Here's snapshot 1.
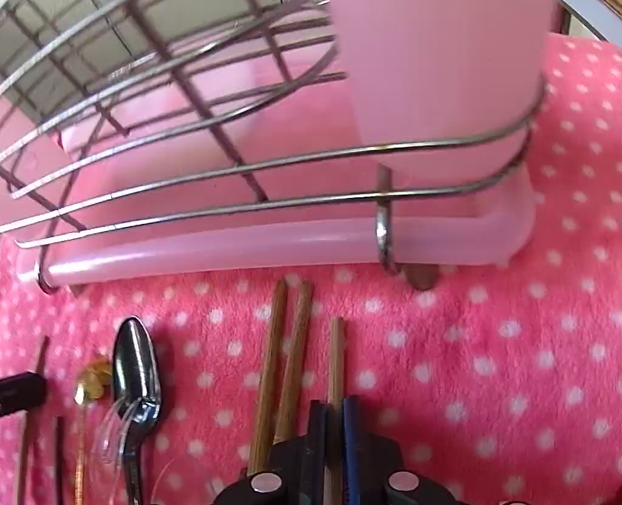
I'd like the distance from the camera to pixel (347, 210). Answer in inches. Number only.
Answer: 4.8
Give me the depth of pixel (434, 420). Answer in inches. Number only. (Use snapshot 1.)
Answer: 4.3
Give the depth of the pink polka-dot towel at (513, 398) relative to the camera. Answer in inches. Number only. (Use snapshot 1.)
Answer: 4.1
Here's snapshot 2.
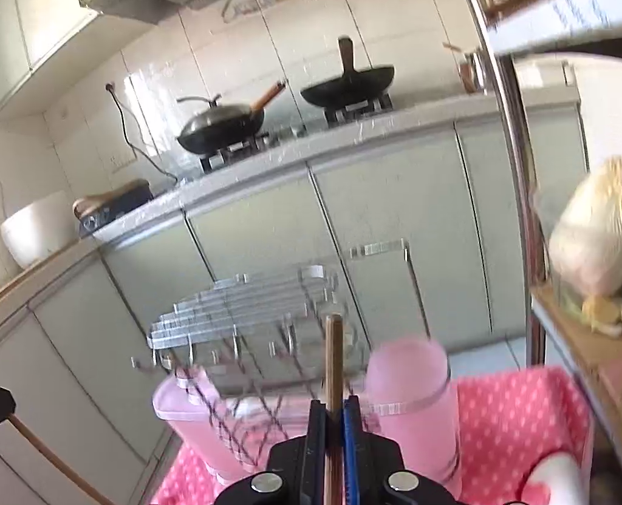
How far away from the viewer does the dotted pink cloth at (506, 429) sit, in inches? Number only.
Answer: 12.6
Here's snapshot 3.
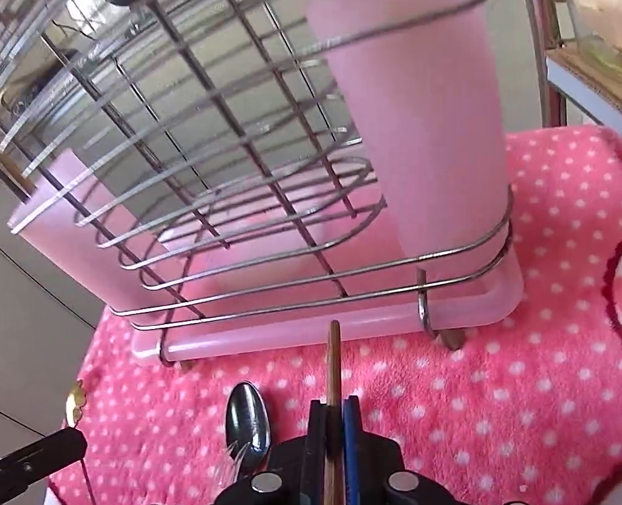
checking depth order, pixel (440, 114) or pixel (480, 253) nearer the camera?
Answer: pixel (440, 114)
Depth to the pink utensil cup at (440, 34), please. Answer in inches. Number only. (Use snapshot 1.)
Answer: 2.5
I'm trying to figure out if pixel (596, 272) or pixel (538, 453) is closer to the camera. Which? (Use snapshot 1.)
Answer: pixel (538, 453)
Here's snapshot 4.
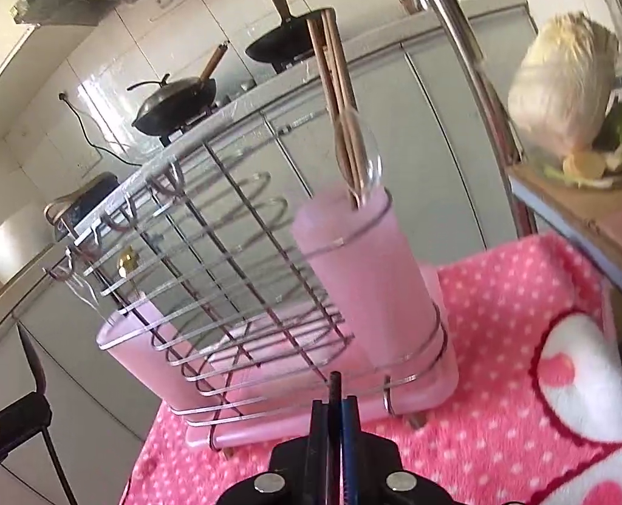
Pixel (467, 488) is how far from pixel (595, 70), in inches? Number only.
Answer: 16.5
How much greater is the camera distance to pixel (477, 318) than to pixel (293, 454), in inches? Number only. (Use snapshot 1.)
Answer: 1.5
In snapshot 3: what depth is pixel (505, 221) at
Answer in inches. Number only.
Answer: 5.7
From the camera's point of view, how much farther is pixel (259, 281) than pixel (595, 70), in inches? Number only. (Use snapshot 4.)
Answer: 34.4
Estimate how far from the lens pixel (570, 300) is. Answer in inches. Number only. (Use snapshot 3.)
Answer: 6.7
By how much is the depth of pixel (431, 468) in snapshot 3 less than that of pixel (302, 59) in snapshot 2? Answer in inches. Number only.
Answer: 48.5
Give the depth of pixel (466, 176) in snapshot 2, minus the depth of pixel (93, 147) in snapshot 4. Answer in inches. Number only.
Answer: -23.8
